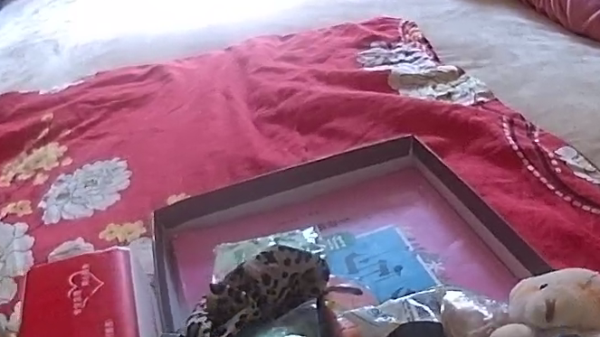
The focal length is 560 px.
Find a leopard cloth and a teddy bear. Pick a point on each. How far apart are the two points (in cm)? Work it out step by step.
Leopard cloth: pixel (261, 290), depth ≈ 27.9 cm
Teddy bear: pixel (559, 317), depth ≈ 24.1 cm
Difference in the image plane ≈ 14.3 cm
Depth difference = 27.9 − 24.1 = 3.8 cm
Straight-line distance = √(difference in the image plane² + depth difference²) = √(14.3² + 3.8²) = 14.8 cm
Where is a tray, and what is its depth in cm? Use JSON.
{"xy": [297, 186], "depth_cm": 44.9}
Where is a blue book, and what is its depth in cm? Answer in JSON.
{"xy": [387, 254], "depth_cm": 39.4}
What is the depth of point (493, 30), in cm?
77.5
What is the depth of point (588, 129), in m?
0.52
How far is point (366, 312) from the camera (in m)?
0.28
